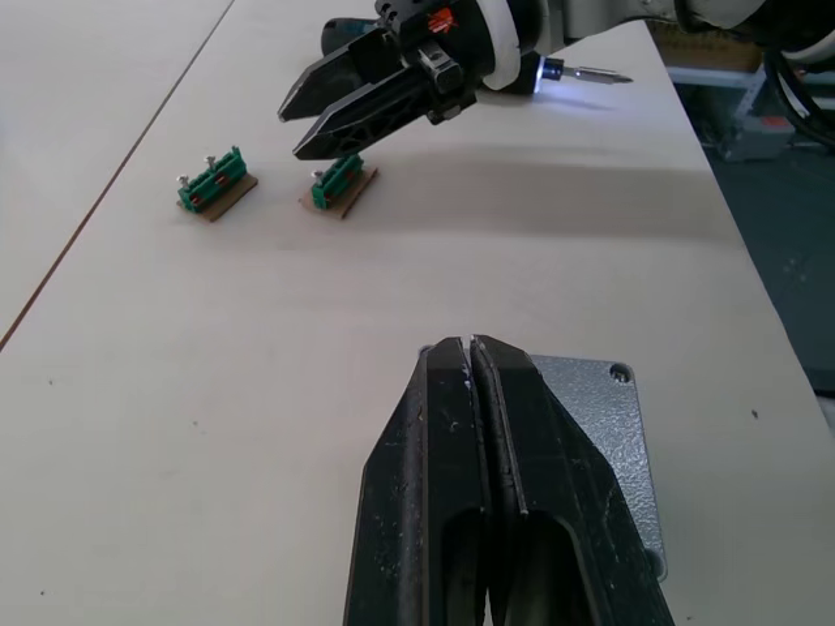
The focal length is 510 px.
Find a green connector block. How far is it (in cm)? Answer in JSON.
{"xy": [346, 170], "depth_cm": 30.6}
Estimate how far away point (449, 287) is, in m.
0.272
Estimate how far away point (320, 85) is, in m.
0.275
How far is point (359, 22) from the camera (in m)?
0.374
